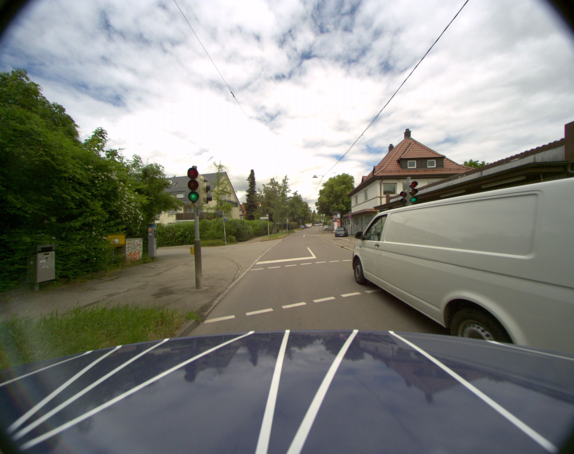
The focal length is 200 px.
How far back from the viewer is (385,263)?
376cm

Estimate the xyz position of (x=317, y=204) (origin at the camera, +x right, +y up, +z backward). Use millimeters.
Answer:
(6475, 5382, -44074)

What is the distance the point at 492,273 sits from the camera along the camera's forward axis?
1.86 meters

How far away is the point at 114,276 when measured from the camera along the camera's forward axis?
7.16 m

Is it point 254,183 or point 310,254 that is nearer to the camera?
point 310,254

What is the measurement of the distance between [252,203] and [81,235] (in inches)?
1770

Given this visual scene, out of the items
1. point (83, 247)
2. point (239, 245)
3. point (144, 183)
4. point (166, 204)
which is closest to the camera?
point (83, 247)

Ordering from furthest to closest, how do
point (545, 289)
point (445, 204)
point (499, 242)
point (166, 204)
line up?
point (445, 204) → point (166, 204) → point (499, 242) → point (545, 289)

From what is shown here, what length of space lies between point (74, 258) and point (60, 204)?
5.29 ft

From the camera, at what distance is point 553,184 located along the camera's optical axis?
6.51 m

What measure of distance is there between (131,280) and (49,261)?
2.19 metres

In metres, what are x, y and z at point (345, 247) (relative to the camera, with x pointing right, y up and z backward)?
(5.21, -1.60, -18.25)

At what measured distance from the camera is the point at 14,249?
4608 millimetres

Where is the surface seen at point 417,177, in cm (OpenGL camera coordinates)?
(1323, 526, -2058)

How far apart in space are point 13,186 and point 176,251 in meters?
14.7

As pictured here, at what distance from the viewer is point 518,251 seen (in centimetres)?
170

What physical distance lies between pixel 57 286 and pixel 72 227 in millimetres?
1645

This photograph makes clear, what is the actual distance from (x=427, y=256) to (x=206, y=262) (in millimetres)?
10033

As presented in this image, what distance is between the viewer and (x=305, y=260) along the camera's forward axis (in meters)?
10.9

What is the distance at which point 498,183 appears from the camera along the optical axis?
22.9 ft

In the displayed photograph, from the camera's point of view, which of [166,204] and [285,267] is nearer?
[285,267]

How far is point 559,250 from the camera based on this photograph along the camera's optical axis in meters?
1.45
